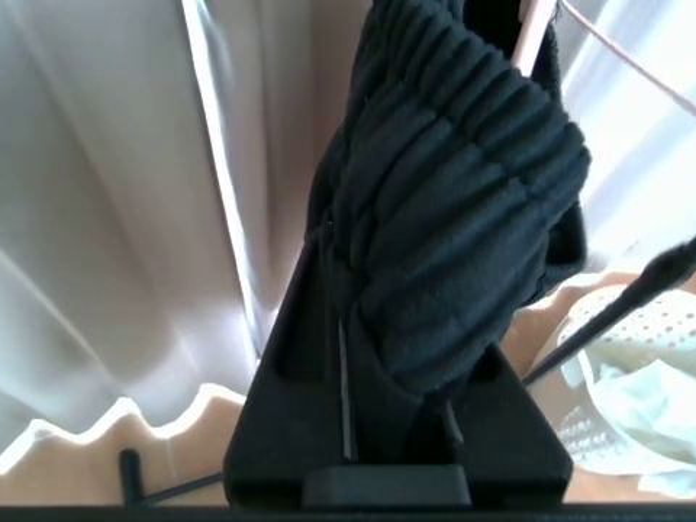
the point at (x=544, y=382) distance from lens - 41.7 in
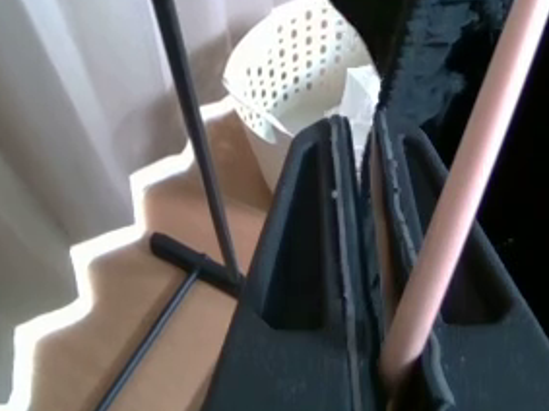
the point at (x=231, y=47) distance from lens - 55.0 in
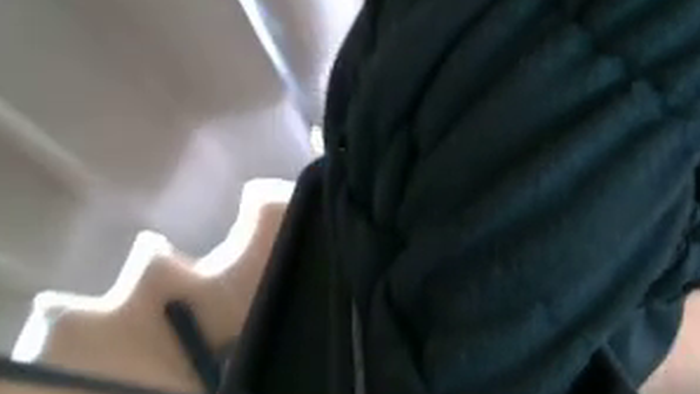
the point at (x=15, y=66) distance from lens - 28.0 in
